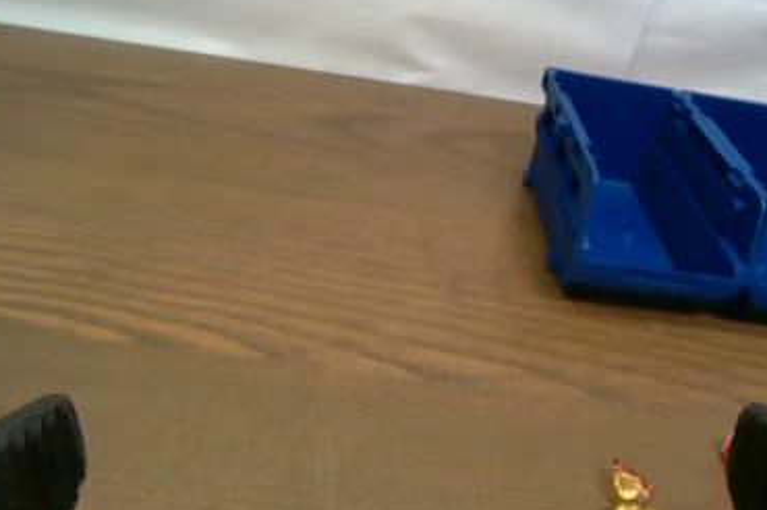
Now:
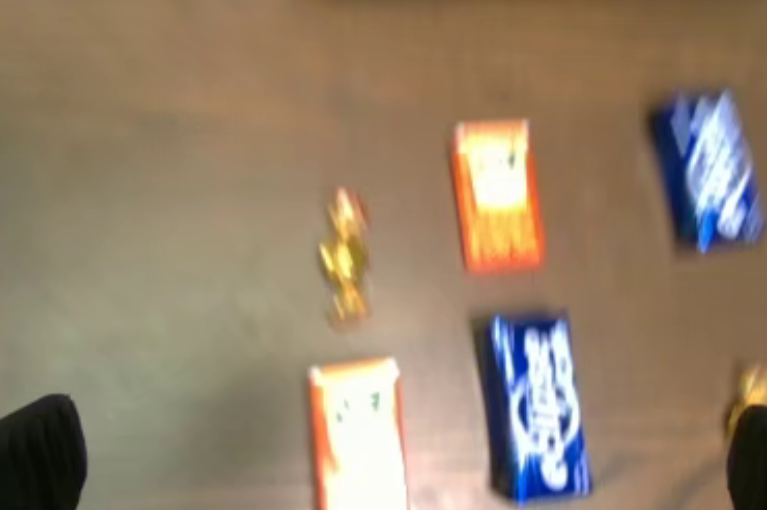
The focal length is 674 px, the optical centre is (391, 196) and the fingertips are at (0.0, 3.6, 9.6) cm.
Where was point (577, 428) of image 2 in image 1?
out of view
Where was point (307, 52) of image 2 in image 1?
[565, 343]
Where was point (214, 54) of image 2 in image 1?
[482, 332]
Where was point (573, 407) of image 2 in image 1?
out of view
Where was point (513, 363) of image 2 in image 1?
out of view
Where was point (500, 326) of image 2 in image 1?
out of view
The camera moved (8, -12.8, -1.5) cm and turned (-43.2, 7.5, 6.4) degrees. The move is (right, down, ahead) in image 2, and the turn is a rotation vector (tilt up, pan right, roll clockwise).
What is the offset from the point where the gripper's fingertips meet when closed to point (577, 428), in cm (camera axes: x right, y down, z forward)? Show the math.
Same point in image 1: out of view, so can't triangulate
Depth by eye ≈ 29.9 cm
Right of the camera = (x − centre x) × depth ÷ focal length = (577 − 391) × 29.9 ÷ 674 = 8.3 cm
Down from the camera = (y − centre y) × depth ÷ focal length = (428 − 196) × 29.9 ÷ 674 = 10.3 cm
From the fingertips = (right, down, depth) − fingertips = (8.3, 10.3, 29.9) − (0.0, 3.6, 9.6) = (8.3, 6.7, 20.3) cm
Would the fingertips close on that exact spot? no
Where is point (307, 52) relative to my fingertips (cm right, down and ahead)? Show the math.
Same point in image 1: (565, 343)
Lens distortion: small
Corrected for the turn = (565, 343) rotated by (43.2, -7.5, -6.4) degrees = (473, -223)
Parallax in y = -223 − 52 = -275 px
Pixels from centre = -223 − 196 = -419 px
Depth = (focal length × move down − pixels from centre × move ahead) ÷ parallax = (674 × (-12.8) − (-419) × (-1.5)) ÷ (-275) = (-8627.2 − 628.5) ÷ (-275) = -9255.7 ÷ (-275) = 33.7 cm
Right of the camera = (x − centre x) × depth ÷ focal length = (307 − 391) × 33.7 ÷ 674 = -4.2 cm
Down from the camera = (y − centre y) × depth ÷ focal length = (52 − 196) × 33.7 ÷ 674 = -7.2 cm
From the fingertips = (right, down, depth) − fingertips = (-4.2, -7.2, 33.7) − (0.0, 3.6, 9.6) = (-4.2, -10.8, 24.1) cm
Would the fingertips close on that exact spot? no
